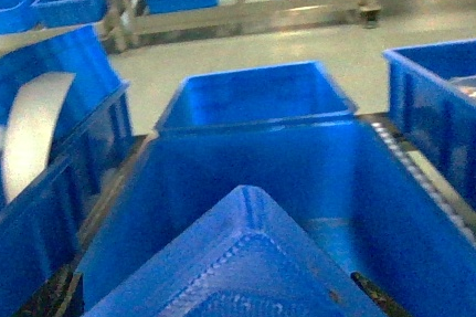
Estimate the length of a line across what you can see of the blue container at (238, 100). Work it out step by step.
Physical size ≈ 31.7 cm
Endpoints: (166, 109), (338, 88)
Size in pixels = √((338 − 166)² + (109 − 88)²) = 173 px
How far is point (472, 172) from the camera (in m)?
0.65
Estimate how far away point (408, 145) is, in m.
0.90
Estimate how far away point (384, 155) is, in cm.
52.0
